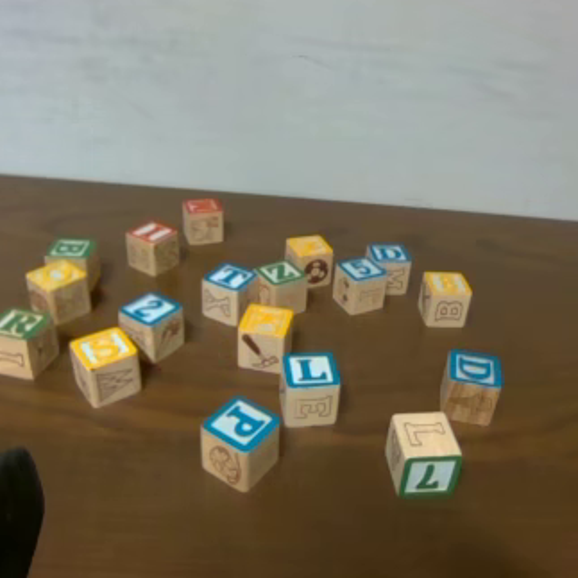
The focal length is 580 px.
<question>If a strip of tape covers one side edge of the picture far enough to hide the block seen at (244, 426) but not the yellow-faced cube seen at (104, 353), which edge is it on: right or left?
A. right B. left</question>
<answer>A</answer>
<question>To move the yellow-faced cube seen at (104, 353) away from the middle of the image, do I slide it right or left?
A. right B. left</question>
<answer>B</answer>
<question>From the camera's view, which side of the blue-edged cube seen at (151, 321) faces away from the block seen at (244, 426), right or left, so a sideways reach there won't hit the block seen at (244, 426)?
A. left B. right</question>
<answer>A</answer>
